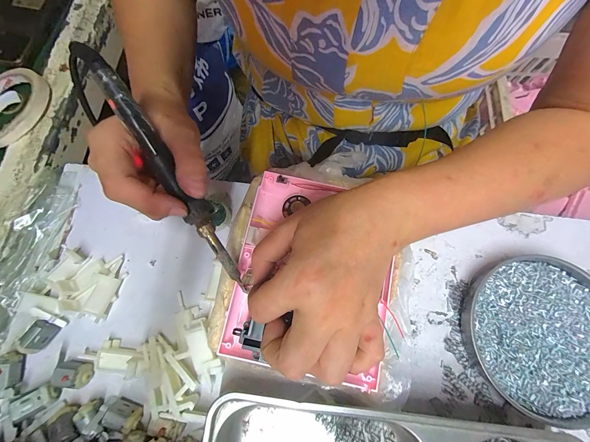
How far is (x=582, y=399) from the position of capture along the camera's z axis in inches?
8.82

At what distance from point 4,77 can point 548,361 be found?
646 millimetres

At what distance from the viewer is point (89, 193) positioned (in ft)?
0.951

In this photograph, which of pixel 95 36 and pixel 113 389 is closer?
pixel 113 389

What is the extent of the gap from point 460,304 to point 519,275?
61mm

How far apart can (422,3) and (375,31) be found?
0.093 feet

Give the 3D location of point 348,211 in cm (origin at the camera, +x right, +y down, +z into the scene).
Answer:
(3.6, -0.7, 17.8)

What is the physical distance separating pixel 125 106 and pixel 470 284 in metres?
0.331

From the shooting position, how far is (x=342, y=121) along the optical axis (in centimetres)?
29.4

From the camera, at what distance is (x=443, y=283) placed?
0.266m

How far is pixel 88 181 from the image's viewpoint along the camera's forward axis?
29.3 cm

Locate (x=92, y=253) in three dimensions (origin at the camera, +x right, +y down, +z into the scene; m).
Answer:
(-0.209, 0.034, 0.274)

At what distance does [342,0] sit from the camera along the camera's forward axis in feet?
0.535

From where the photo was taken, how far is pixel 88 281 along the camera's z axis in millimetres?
263

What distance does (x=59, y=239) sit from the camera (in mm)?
276

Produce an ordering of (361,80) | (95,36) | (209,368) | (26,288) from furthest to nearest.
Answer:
(95,36)
(26,288)
(209,368)
(361,80)

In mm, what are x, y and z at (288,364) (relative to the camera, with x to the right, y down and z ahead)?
(-4, 84, 155)

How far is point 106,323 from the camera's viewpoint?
256mm

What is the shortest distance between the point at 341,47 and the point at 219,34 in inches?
17.89

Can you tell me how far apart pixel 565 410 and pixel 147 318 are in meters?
0.376

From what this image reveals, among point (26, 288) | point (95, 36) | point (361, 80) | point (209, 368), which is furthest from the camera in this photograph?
point (95, 36)

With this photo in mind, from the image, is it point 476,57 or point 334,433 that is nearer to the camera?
point 476,57

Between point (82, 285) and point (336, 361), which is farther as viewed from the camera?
point (82, 285)
